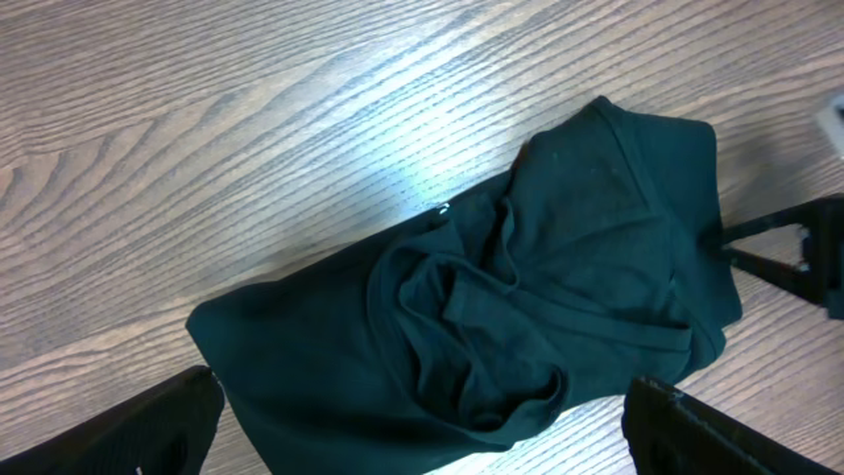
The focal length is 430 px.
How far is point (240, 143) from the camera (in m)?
0.296
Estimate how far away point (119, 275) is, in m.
0.291
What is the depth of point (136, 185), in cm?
29.0
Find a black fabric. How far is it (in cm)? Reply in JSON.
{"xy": [400, 360], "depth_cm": 26.3}
